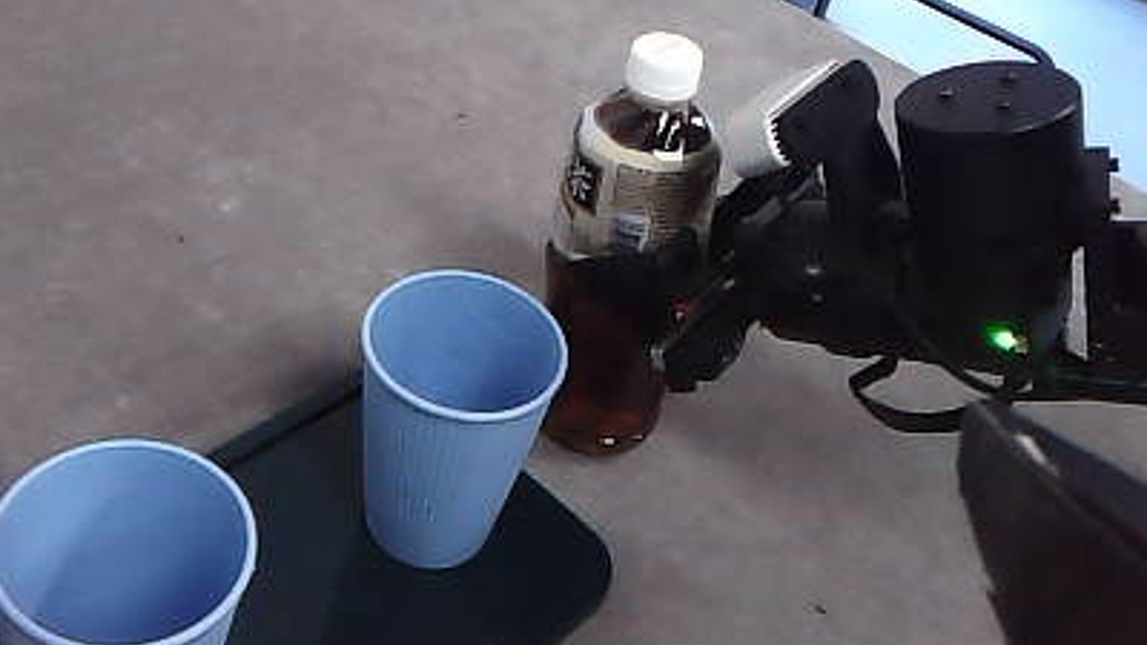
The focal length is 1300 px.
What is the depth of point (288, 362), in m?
0.658
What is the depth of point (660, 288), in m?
0.578
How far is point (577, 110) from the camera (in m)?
0.911
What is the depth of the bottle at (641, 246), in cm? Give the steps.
Actual size ≈ 6.7 cm
Edges: (554, 227), (700, 259)
Size in pixels = sqrt((700 - 554)^2 + (259 - 227)^2) = 149 px
Distance = focal length * actual size / size in pixels = 1300 * 6.7 / 149 = 58.5 cm
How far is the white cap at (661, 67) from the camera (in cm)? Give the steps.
Actual size ≈ 3.1 cm
Edges: (626, 67), (701, 67)
Size in pixels = 701 - 626 = 75 px
Distance = focal length * actual size / size in pixels = 1300 * 3.1 / 75 = 53.7 cm
